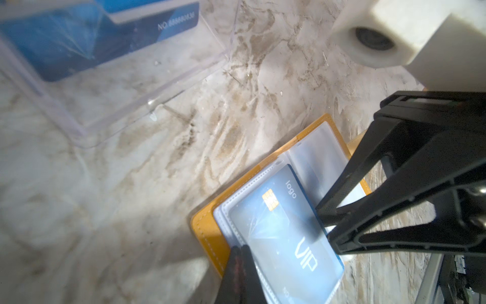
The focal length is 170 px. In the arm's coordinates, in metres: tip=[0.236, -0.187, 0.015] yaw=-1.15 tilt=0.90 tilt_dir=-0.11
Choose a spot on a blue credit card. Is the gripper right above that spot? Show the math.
Blue credit card: at (274, 217)
Going straight down, the gripper lands at: (230, 256)
Error right in the picture ≈ 0.023 m
Error up in the picture ≈ 0.020 m
Picture right, in the arm's axes = (cos(yaw), sin(yaw)) = (cos(-1.15), sin(-1.15)) = (0.408, -0.913)
Picture up, in the arm's axes = (-sin(yaw), cos(yaw)) = (0.913, 0.408)
Move = error right × picture right + error up × picture up = 0.023 × (0.408, -0.913) + 0.020 × (0.913, 0.408) = (0.028, -0.013) m
Target = tip + move = (0.236, -0.187) + (0.028, -0.013) = (0.264, -0.200) m
Length of the move = √(0.028² + (-0.013)²) = 0.031 m
Lined up (within 0.02 m)? 0.031 ≥ 0.02, so no
